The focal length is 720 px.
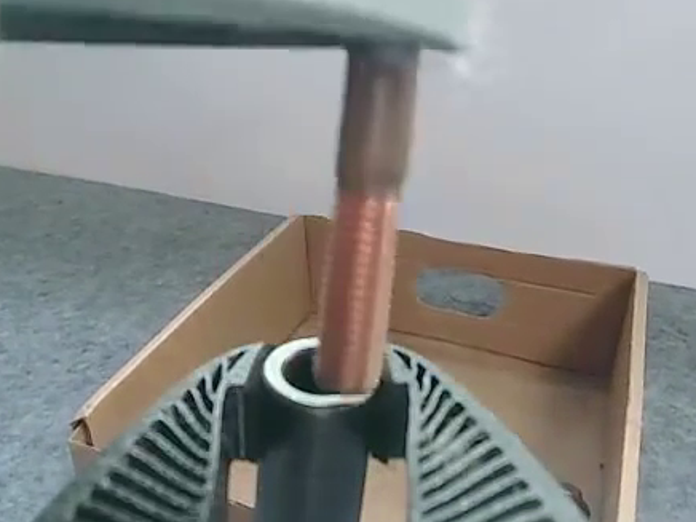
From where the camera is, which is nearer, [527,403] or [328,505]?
[328,505]

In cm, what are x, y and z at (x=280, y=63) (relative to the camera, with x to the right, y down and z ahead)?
(-4.8, -14.1, 51.4)

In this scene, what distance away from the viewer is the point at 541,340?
0.386 metres

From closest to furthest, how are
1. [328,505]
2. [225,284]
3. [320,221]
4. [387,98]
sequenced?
[387,98] → [328,505] → [225,284] → [320,221]

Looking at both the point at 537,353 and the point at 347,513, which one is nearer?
the point at 347,513

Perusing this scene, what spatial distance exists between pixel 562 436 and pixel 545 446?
12 millimetres

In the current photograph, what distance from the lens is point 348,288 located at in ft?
0.340

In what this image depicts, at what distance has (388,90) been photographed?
0.297 feet

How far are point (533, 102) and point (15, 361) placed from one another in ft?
1.103

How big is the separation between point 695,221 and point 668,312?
2.35 inches

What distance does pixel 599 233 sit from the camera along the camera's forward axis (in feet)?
1.535

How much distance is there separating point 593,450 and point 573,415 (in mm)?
24

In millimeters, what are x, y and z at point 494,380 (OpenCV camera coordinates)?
(77, 63, 378)

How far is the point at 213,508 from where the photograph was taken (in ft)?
0.296

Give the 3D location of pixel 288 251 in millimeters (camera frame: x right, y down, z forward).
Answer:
(-32, -5, 392)

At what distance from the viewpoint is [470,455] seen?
95mm

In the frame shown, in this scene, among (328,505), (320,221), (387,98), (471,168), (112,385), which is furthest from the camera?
(471,168)

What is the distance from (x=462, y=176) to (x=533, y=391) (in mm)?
179

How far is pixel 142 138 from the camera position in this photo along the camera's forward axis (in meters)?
0.599

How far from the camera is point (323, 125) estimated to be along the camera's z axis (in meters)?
0.523

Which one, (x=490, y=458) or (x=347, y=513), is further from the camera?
(x=347, y=513)

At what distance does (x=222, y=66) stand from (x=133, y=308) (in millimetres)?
196

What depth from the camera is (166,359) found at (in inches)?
11.94
